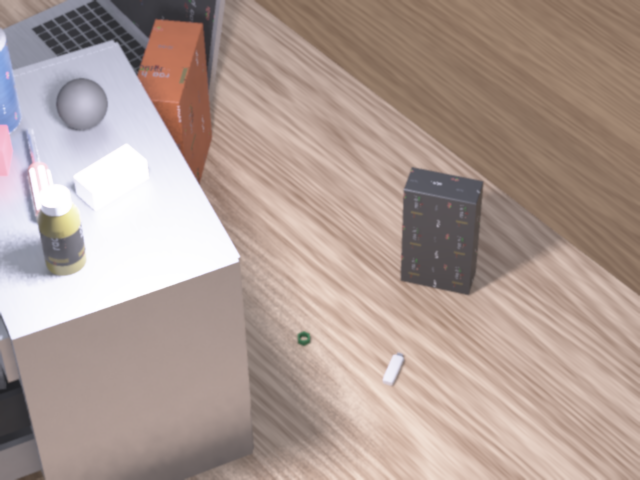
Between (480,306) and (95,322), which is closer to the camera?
(95,322)

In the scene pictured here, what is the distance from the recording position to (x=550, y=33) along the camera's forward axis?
3.710 m

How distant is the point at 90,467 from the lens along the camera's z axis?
72.27 inches

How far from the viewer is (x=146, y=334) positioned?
171.8 centimetres

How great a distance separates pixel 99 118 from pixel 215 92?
0.579 meters

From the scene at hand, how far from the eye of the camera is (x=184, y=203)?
1.757m

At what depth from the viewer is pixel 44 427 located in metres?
1.752

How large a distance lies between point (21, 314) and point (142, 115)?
0.305m

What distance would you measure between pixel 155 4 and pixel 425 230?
595mm

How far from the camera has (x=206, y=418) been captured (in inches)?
73.45

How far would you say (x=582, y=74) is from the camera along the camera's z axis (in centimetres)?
361.7

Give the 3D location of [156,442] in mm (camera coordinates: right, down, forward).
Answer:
(-184, 228, 1856)

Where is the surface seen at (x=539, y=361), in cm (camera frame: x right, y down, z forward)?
(27.2, 15.0, 204.1)

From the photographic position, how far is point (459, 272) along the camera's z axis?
2086 mm

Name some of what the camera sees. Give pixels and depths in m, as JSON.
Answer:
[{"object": "bottle", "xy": [61, 232], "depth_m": 1.642}, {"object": "plug", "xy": [393, 369], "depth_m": 2.025}]

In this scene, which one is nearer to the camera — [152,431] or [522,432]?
[152,431]

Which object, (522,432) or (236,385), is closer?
(236,385)

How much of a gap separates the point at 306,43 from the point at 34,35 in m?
0.404
